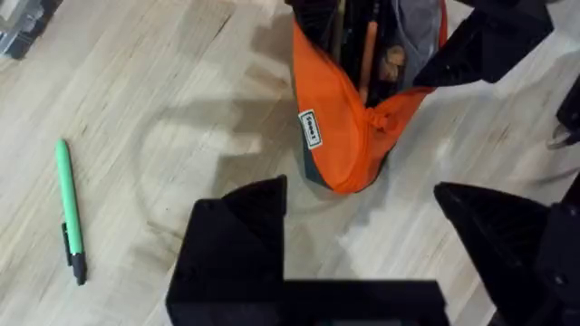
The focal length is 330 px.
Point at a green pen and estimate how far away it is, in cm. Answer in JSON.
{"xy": [70, 210], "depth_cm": 32.4}
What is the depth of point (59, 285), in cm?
33.3
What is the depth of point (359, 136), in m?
0.285
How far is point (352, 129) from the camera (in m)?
0.290
